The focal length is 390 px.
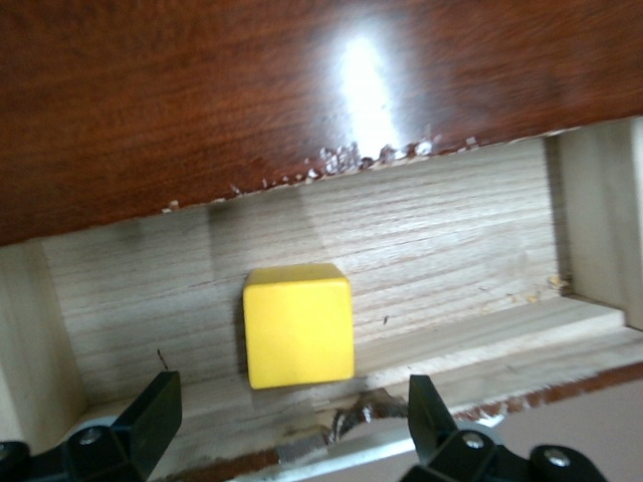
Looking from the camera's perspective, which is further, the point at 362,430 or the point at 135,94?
the point at 362,430

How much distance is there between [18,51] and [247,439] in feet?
0.56

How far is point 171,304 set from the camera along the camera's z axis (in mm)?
220

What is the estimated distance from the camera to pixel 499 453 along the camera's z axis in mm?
102

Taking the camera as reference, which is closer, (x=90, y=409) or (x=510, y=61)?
(x=510, y=61)

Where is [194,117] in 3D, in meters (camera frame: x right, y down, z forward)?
(-0.044, -0.043, 0.132)

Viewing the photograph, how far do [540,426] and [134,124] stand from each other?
0.30 meters

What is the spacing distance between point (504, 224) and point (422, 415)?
15.6cm

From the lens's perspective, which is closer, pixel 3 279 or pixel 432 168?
pixel 3 279

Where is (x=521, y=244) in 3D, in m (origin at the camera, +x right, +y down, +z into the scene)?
(0.125, 0.001, 0.244)

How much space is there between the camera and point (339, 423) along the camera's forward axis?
0.18 m

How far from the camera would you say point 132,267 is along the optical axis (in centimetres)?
21.6

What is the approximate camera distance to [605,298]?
228 mm

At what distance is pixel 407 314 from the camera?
0.24 metres

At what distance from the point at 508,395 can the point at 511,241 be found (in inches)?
4.01

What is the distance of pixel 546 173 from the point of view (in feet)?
0.79

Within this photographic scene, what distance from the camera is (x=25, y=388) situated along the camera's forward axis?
16.9 centimetres
